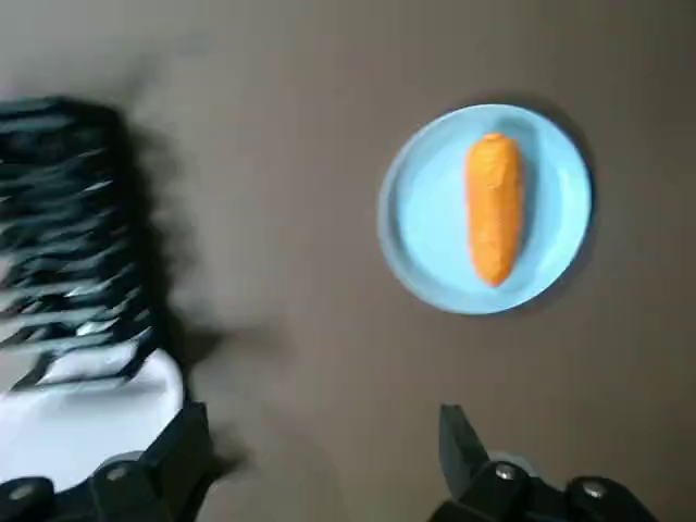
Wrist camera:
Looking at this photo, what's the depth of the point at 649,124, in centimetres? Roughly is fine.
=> I'd say 37 cm.
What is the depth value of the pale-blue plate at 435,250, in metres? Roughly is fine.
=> Depth: 0.39 m.
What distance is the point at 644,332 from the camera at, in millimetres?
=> About 420 mm.
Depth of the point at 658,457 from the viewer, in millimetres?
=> About 457 mm.
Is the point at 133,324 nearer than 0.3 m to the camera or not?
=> nope
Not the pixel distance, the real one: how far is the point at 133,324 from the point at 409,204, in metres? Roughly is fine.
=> Best guess: 0.27 m.
